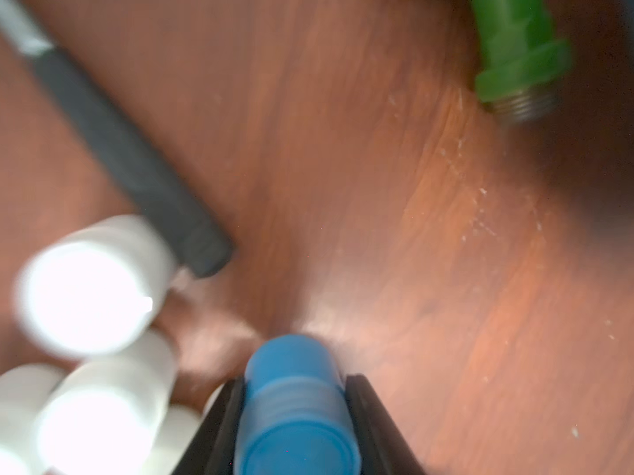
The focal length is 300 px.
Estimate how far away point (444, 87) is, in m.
0.117
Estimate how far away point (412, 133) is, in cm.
11.9
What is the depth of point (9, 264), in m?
0.108
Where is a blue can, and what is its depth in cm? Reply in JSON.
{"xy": [296, 437], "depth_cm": 6.7}
